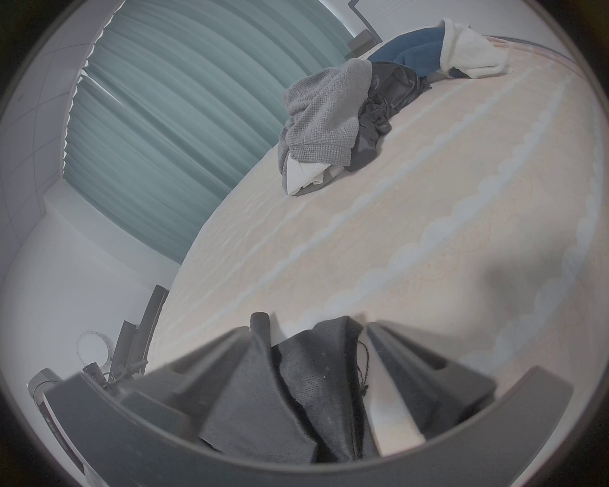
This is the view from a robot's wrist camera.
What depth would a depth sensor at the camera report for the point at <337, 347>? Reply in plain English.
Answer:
I'd estimate 8.4 cm.
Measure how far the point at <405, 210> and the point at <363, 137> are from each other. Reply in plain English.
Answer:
It's about 11.2 cm.
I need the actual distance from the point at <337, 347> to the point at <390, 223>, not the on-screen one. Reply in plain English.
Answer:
Approximately 9.7 cm.
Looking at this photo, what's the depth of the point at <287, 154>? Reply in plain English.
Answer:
The camera is 28.0 cm from the point at <287, 154>.
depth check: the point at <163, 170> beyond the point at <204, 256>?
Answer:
yes
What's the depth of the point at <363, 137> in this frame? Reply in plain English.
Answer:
16.8 cm from the camera.
